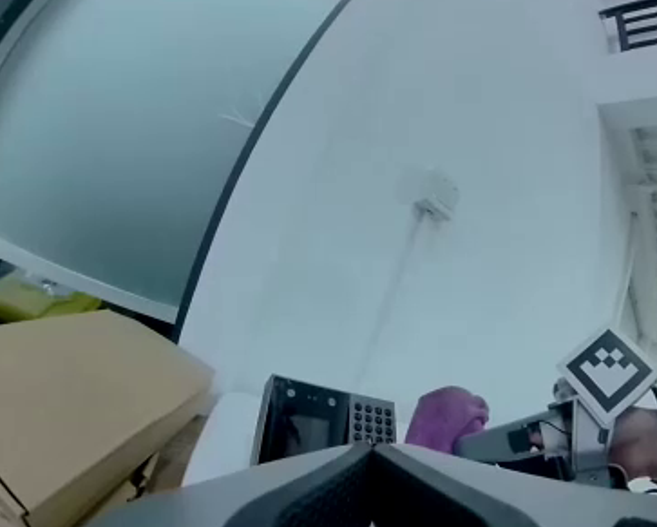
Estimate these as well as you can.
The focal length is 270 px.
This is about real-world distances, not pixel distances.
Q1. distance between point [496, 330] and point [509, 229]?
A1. 305mm

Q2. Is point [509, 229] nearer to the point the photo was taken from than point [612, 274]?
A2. yes

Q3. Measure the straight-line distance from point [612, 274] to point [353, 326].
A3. 1878mm

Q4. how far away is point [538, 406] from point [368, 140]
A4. 1248mm

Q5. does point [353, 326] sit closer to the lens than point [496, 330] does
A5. yes

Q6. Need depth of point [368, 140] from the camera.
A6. 513mm

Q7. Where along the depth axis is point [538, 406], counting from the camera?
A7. 875mm

